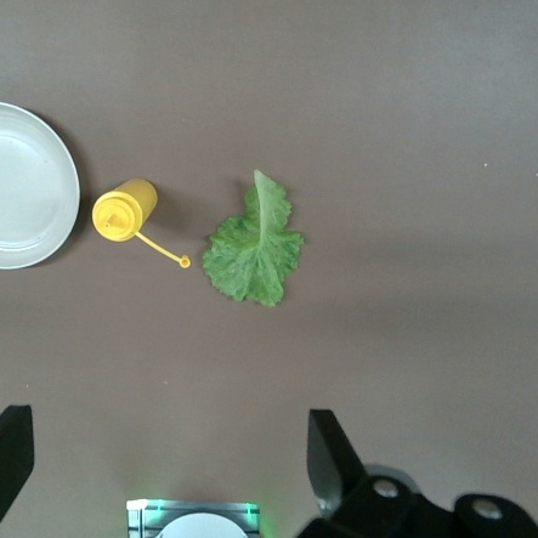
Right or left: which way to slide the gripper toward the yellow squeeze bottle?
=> Should be left.
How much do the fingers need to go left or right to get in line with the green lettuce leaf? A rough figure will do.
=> Should be 7 centimetres to the right.
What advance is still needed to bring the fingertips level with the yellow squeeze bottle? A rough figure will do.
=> 27 centimetres ahead.
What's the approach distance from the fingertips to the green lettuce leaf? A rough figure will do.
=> About 41 centimetres.
